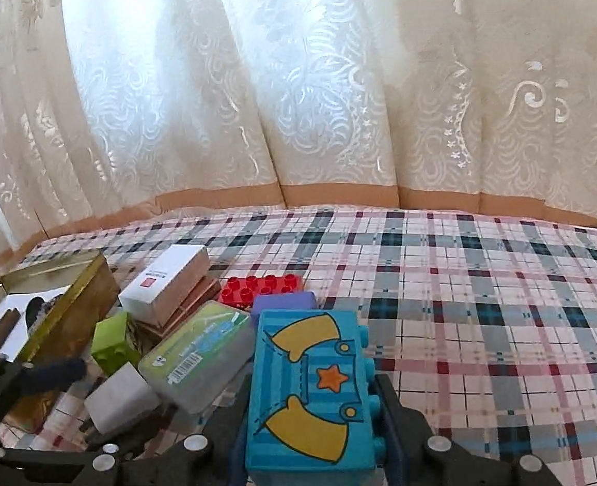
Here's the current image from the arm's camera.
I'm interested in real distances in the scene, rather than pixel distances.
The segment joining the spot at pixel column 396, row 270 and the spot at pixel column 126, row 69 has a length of 461mm.
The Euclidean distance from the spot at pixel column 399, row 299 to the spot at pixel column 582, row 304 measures 174mm.
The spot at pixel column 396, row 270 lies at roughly 271mm from the camera.
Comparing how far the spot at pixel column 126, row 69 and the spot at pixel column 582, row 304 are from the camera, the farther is the spot at pixel column 126, row 69.
